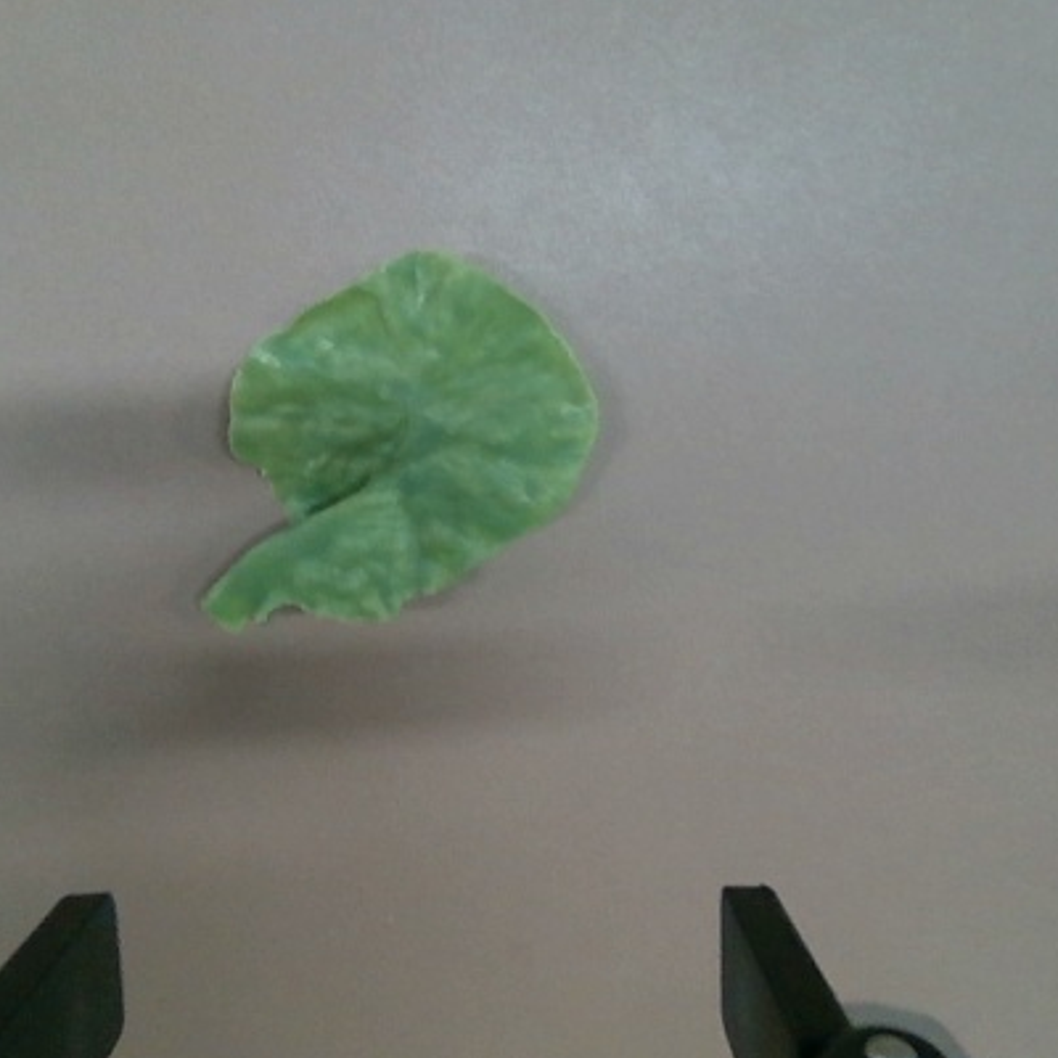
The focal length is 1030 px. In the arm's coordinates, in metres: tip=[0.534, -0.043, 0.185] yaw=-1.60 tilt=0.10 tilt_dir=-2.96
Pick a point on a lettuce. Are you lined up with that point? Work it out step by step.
Lettuce: pixel (408, 445)
Spot straight below the gripper: (440, 591)
Error right in the picture ≈ -0.008 m
Error up in the picture ≈ 0.050 m
Picture right, in the arm's axes = (cos(yaw), sin(yaw)) = (cos(-1.60), sin(-1.60)) = (-0.029, -1.000)
Picture up, in the arm's axes = (-sin(yaw), cos(yaw)) = (1.000, -0.029)
Move = error right · picture right + error up · picture up = -0.008 · (-0.029, -1.000) + 0.050 · (1.000, -0.029) = (0.050, 0.007) m
Target = tip + move = (0.534, -0.043) + (0.050, 0.007) = (0.584, -0.036) m
Distance to move = √(0.050² + 0.007²) = 0.050 m
Lined up (within 0.02 m)? 0.050 ≥ 0.02, so no
